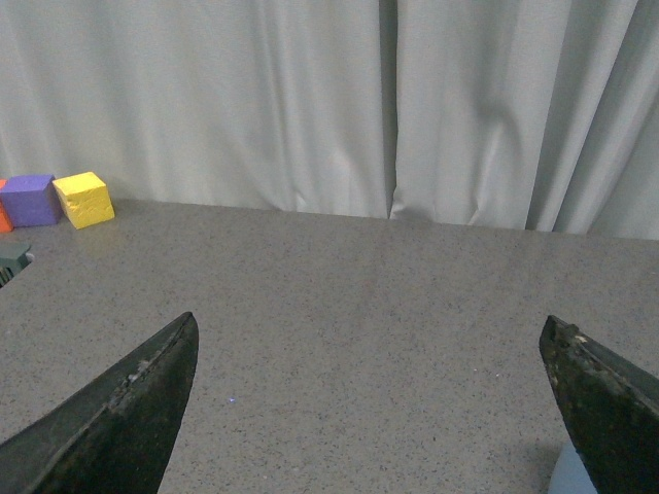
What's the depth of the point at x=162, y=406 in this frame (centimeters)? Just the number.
8.0
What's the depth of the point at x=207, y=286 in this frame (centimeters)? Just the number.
52.5
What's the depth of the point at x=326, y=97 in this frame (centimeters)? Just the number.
58.5
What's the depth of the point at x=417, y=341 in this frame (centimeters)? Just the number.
46.0
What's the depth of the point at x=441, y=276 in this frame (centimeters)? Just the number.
57.0
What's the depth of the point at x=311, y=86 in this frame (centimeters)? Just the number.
57.7
